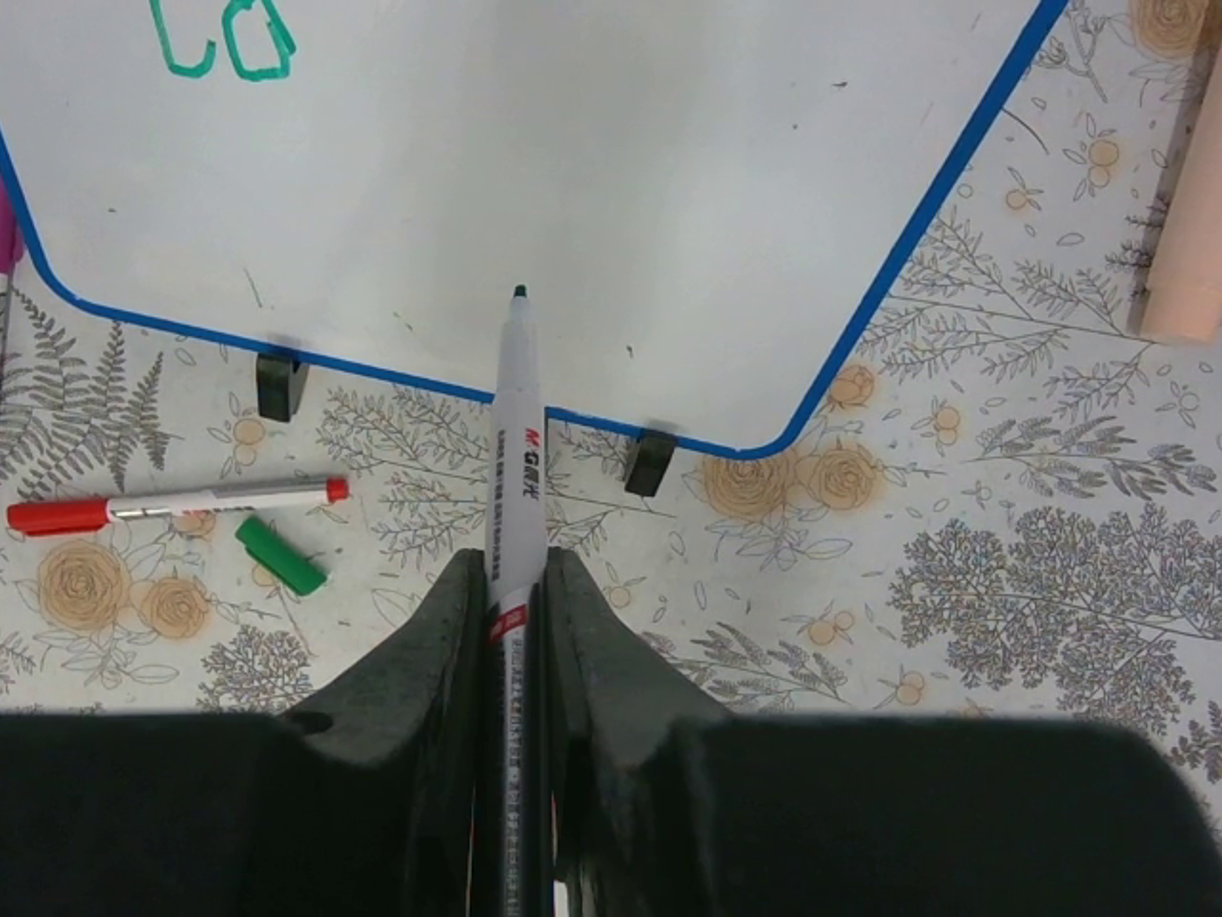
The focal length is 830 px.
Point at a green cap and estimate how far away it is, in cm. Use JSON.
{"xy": [272, 553], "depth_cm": 34.5}
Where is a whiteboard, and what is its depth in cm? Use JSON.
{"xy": [306, 170], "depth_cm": 26.4}
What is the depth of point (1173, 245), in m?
0.337
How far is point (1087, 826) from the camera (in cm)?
3.1
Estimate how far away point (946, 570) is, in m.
0.357
